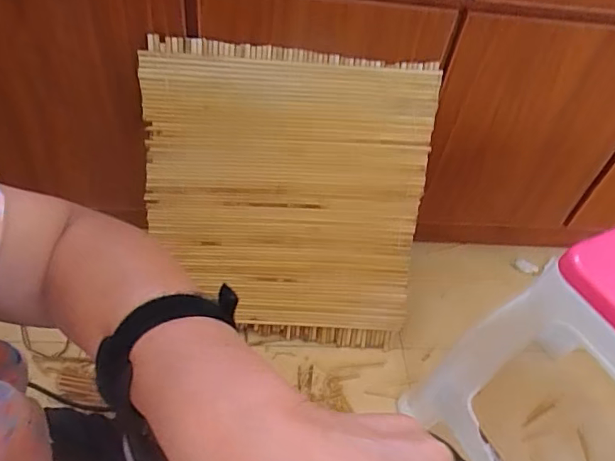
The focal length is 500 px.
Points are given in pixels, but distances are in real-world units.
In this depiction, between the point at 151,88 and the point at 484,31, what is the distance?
494mm

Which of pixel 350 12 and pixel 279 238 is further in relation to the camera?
pixel 279 238

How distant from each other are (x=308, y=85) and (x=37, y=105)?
44.4 cm

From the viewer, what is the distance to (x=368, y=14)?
70.9 centimetres

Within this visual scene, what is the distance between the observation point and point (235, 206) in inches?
32.45

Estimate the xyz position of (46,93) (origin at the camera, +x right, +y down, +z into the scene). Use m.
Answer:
(-0.416, -0.219, 0.801)

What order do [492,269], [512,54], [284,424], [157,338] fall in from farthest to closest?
[492,269]
[512,54]
[157,338]
[284,424]

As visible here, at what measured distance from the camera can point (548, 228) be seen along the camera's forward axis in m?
1.093

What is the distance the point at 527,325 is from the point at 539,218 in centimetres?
51.1

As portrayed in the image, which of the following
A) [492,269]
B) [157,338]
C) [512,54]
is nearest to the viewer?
[157,338]

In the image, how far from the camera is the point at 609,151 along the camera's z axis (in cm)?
92.9

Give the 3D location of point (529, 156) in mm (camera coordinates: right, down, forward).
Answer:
(409, -136, 933)

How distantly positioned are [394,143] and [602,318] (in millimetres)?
389

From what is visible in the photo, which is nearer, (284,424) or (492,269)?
(284,424)

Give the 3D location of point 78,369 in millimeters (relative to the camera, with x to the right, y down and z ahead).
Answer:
(-388, 236, 853)

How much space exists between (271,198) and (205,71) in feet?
0.728

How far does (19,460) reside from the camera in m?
0.305

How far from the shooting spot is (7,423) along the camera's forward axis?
0.287m

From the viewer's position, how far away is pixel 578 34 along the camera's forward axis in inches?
30.00

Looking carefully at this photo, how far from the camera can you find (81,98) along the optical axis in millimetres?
812

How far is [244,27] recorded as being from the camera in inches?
27.90

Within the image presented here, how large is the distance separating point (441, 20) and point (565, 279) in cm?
40.0

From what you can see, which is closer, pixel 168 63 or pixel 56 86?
pixel 168 63
